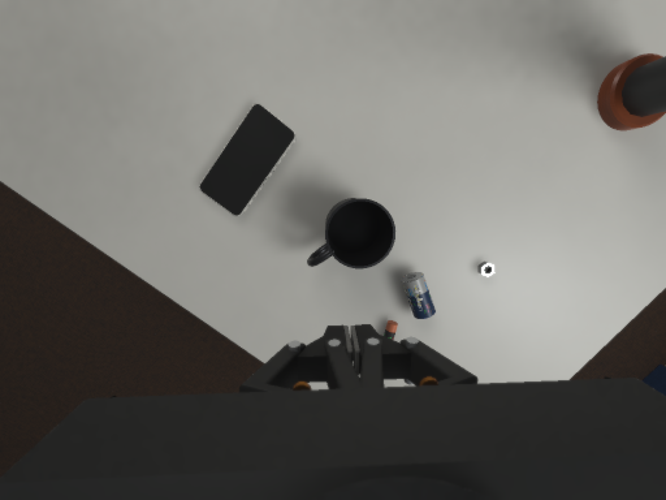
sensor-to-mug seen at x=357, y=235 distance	0.403 metres
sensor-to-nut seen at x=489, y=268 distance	0.418 metres
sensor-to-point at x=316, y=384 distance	0.451 metres
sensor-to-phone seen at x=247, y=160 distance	0.375 metres
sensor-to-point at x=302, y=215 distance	0.399 metres
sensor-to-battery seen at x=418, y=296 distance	0.393 metres
